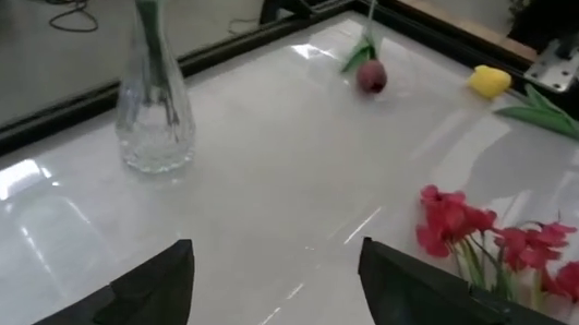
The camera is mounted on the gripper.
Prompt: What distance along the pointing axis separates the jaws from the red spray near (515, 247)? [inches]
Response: Something like 6 in.

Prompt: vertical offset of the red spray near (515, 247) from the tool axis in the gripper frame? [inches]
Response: Shift 3 in down.

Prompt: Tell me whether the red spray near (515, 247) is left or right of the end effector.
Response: right

